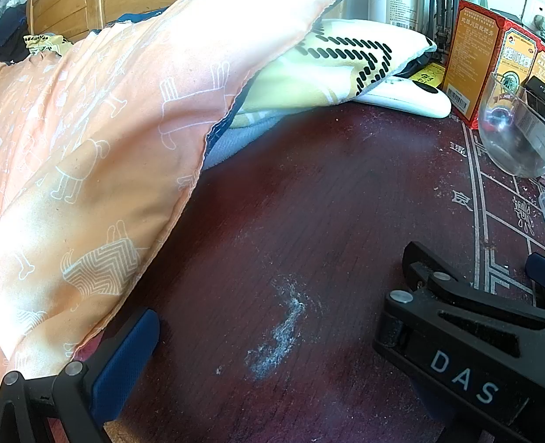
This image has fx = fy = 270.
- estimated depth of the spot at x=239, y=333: 9.6 cm
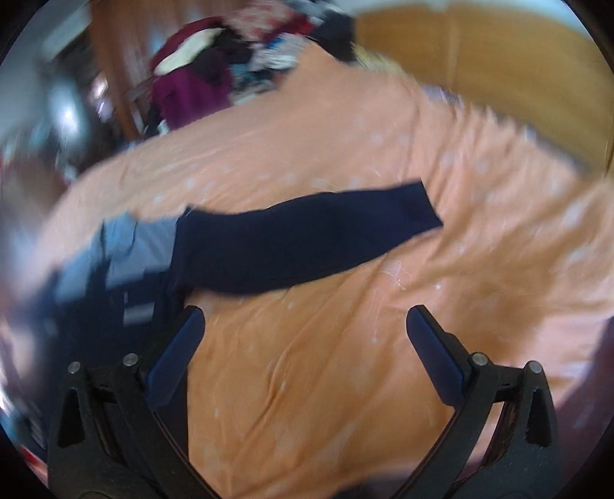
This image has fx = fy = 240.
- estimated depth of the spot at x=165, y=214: 52.5 cm
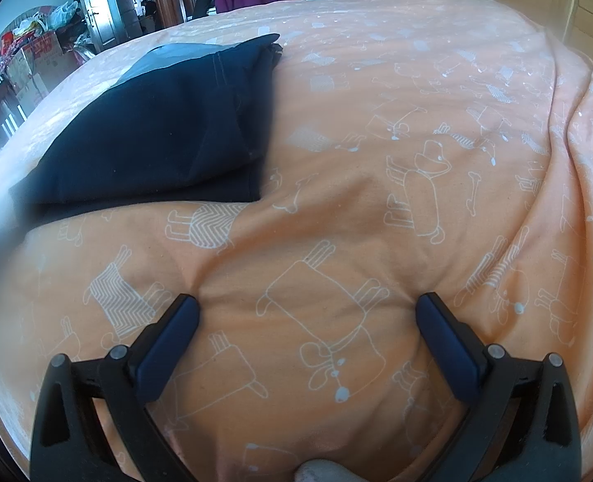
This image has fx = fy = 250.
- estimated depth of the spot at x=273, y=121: 16.7 cm
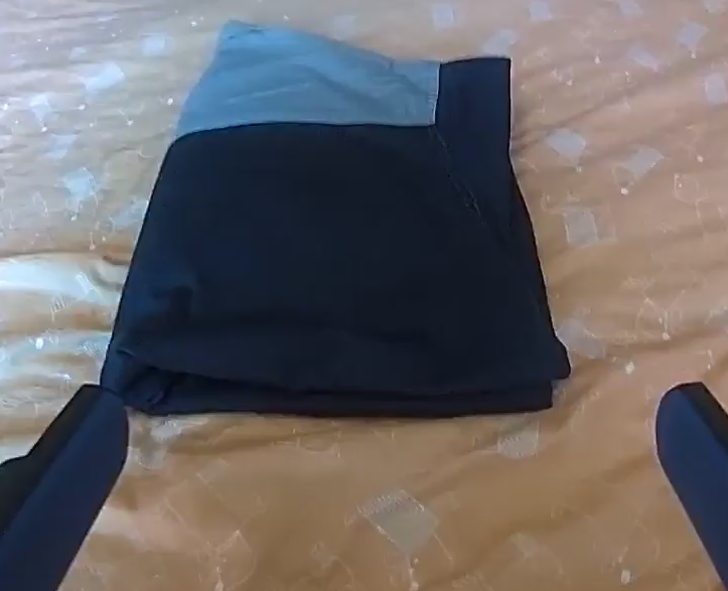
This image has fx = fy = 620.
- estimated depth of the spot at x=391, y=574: 28.3 cm
